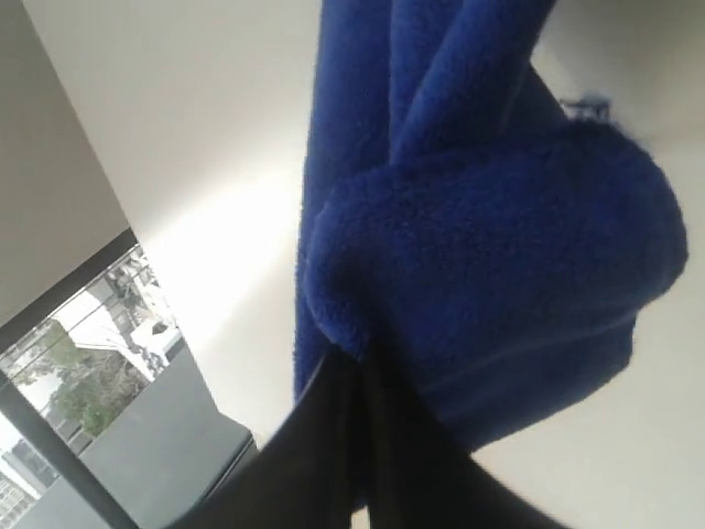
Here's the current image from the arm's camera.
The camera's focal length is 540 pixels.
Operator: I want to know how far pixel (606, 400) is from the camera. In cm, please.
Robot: Approximately 40 cm.
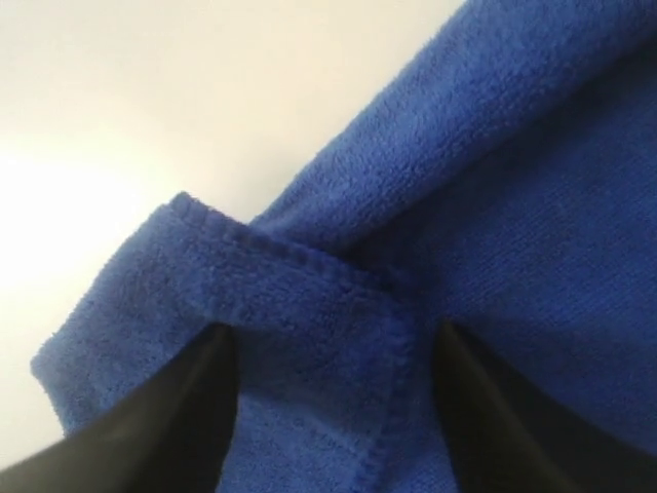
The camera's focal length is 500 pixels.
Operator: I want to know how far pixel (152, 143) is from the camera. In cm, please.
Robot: Approximately 17 cm.
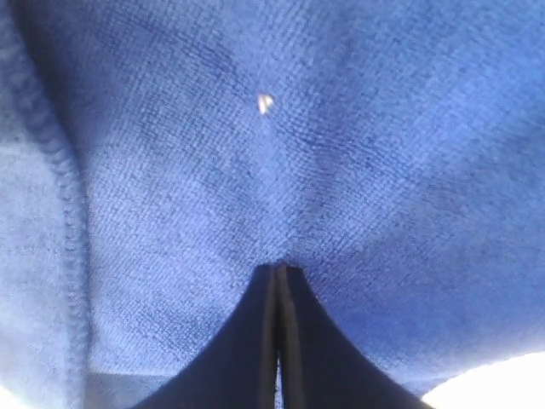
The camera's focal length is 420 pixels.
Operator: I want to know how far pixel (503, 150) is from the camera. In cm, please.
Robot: Approximately 9 cm.
